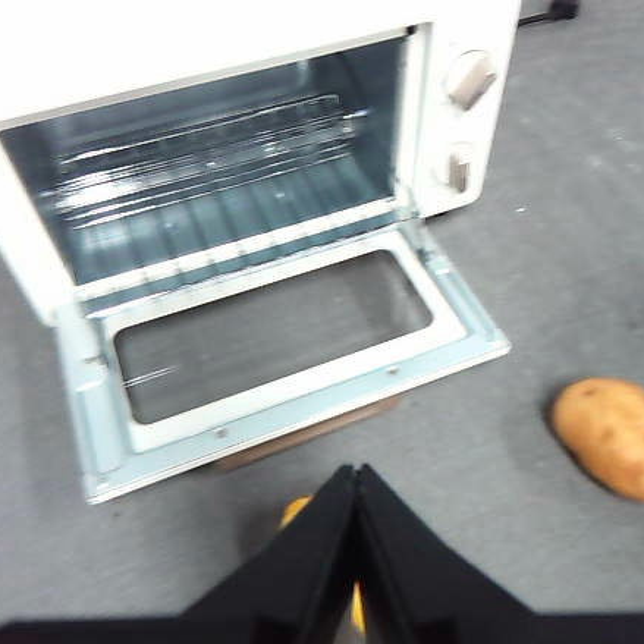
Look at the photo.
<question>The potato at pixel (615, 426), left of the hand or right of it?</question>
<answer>right</answer>
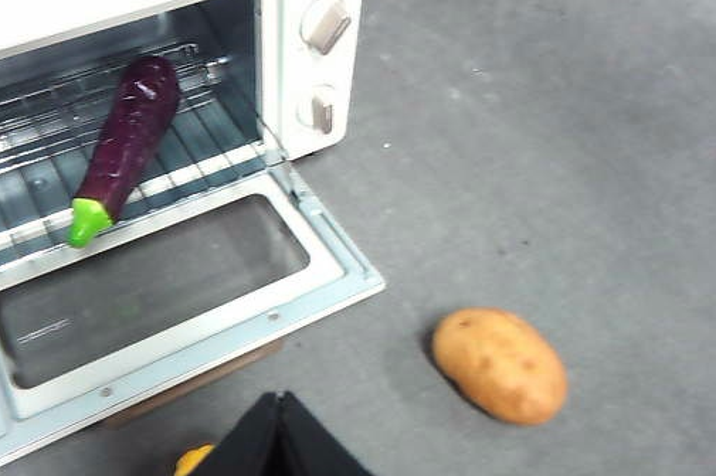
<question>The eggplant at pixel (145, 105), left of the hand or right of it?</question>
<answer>left</answer>
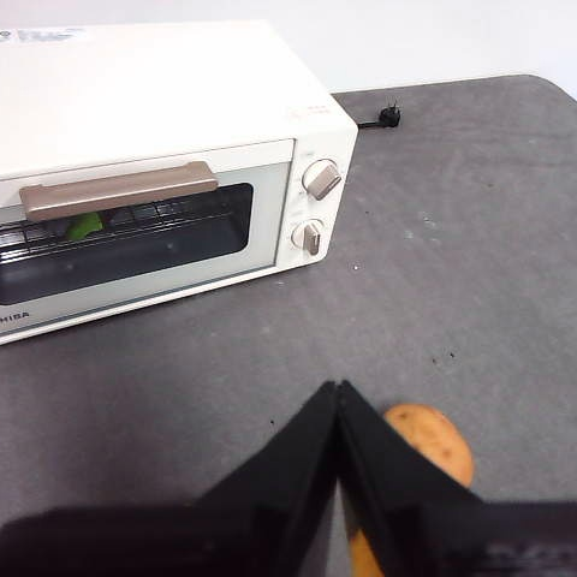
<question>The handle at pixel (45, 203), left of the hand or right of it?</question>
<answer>left</answer>
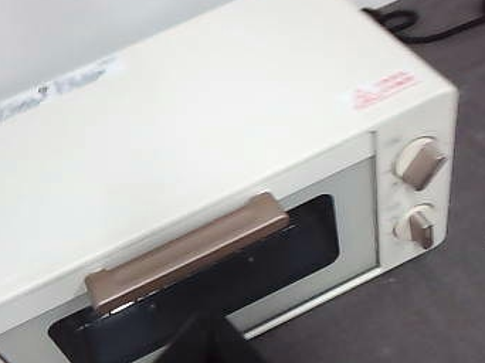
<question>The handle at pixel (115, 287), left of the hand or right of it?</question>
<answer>left</answer>
